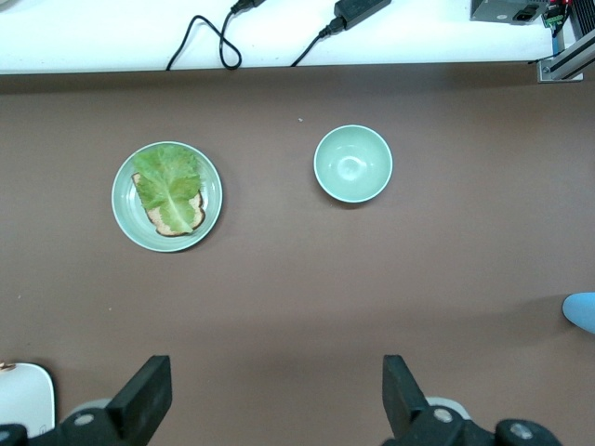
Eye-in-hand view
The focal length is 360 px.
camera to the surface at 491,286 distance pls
about 658 millimeters
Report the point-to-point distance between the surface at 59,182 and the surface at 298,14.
about 554 millimeters
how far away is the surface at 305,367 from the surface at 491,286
about 371 millimeters
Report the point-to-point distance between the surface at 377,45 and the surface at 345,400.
about 665 millimeters
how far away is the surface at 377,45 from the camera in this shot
about 684 millimeters
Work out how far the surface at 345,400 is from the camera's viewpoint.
about 647 millimeters
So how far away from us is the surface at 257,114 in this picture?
about 677 millimeters
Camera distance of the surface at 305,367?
about 650 millimeters
